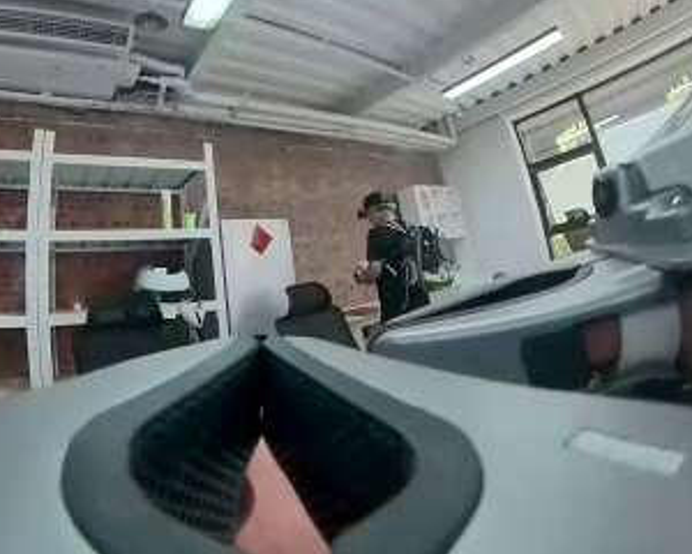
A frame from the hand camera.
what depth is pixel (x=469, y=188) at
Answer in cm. Approx. 487.7 centimeters.
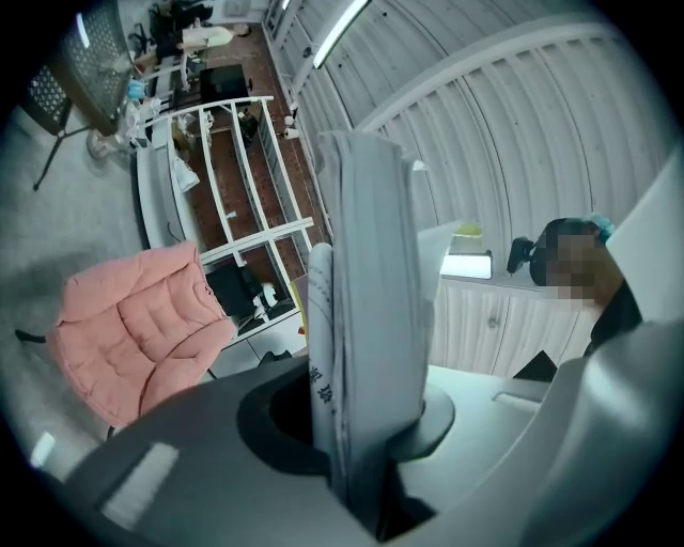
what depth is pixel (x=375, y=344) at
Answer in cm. Approx. 6.8 centimeters.
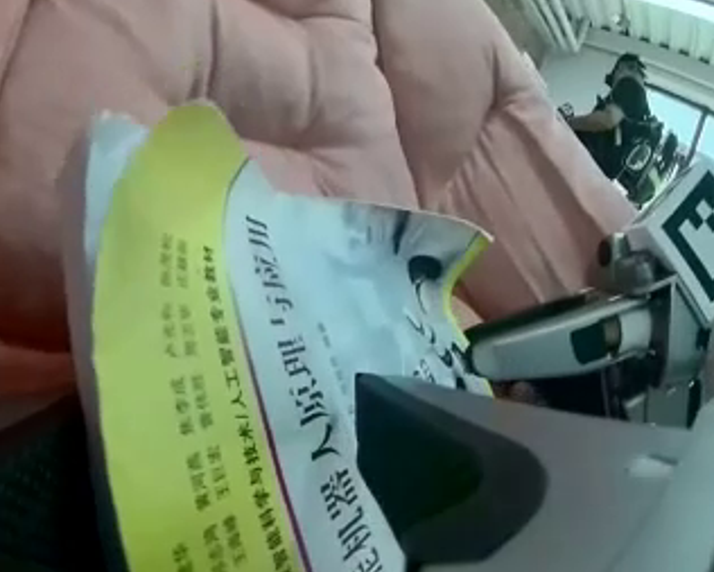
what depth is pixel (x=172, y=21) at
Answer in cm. Approx. 15.4 centimeters.
